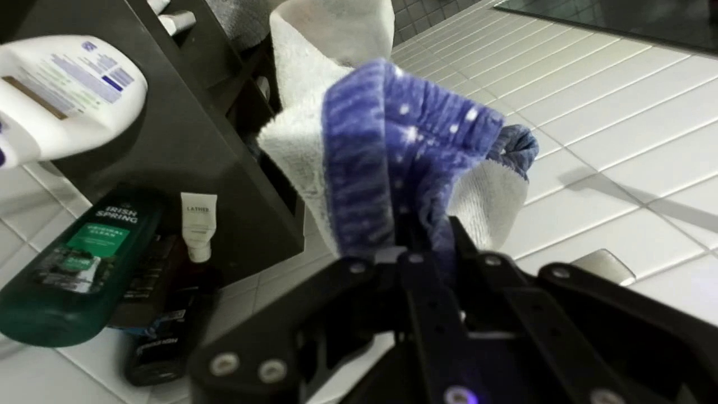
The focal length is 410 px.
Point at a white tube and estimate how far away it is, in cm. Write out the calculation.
Location: (198, 202)
Opposite edges: (198, 193), (198, 262)
Apparent size = 262 − 193 = 69 px
Real size ≈ 9.7 cm
Distance from the camera = focal length × real size / apparent size = 410 × 9.7 / 69 = 57.6 cm
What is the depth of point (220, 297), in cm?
61.4
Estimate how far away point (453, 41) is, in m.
1.140
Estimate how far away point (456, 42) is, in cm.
112.9
